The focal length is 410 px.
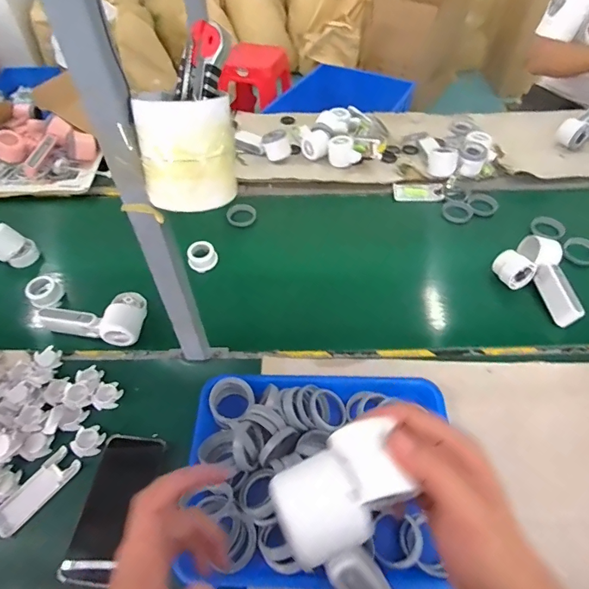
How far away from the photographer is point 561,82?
157.3 centimetres

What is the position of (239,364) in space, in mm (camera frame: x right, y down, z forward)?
(-87, 111, 653)

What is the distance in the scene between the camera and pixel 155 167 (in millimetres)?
358

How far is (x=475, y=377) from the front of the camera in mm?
632

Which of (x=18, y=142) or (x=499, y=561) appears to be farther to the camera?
(x=18, y=142)

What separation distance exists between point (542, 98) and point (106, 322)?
1.830m

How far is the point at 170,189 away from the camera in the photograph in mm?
366

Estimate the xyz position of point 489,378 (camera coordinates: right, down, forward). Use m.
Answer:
(0.299, 0.128, 0.632)

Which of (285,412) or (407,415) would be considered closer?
(407,415)

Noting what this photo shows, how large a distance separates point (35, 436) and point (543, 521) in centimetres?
68.2

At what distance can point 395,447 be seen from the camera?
256 mm

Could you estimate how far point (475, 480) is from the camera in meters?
0.264

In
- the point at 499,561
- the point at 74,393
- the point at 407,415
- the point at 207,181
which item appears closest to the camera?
the point at 499,561

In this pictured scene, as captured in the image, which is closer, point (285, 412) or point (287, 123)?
point (285, 412)

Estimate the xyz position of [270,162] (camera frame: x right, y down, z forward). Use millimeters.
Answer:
(-58, -325, 1020)

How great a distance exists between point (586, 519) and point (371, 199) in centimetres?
68.6

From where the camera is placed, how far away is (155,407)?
0.615 metres

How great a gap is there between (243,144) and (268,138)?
11.0 cm

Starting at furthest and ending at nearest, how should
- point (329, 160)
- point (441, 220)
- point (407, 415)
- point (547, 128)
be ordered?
point (547, 128), point (329, 160), point (441, 220), point (407, 415)

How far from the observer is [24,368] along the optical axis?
0.651 metres

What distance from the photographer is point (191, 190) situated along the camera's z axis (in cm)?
36.4

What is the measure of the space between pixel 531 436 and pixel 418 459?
17.23 inches

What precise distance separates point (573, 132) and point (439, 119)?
1.112ft
